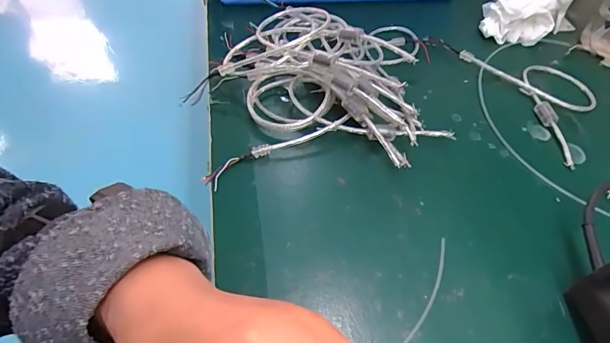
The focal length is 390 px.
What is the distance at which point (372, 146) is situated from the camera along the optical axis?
0.382 m

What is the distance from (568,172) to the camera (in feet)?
1.243

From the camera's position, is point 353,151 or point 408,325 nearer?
point 408,325

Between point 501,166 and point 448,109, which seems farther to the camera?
point 448,109

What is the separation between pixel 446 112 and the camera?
419 millimetres

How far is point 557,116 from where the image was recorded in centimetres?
41.6

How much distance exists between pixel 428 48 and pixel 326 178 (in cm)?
24.0

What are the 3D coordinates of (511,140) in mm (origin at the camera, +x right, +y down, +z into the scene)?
(218, -33, 401)

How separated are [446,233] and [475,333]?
0.260 ft

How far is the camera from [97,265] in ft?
0.616

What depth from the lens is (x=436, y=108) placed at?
422 millimetres

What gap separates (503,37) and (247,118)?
351 millimetres

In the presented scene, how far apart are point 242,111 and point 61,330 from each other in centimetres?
27.9

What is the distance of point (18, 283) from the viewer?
0.197 meters

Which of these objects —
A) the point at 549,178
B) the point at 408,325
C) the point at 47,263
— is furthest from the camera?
the point at 549,178

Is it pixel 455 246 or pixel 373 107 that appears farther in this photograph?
pixel 373 107

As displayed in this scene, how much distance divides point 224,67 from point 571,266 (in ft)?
1.167

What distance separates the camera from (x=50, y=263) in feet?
0.632

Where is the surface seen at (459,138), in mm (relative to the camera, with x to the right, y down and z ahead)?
(159, -35, 392)

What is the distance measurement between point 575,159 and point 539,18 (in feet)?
0.681

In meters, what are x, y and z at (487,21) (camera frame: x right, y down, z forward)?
(0.241, -0.198, 0.494)

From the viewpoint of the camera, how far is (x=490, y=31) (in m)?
0.492

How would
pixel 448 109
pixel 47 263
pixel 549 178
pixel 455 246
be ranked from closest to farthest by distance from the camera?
pixel 47 263 → pixel 455 246 → pixel 549 178 → pixel 448 109
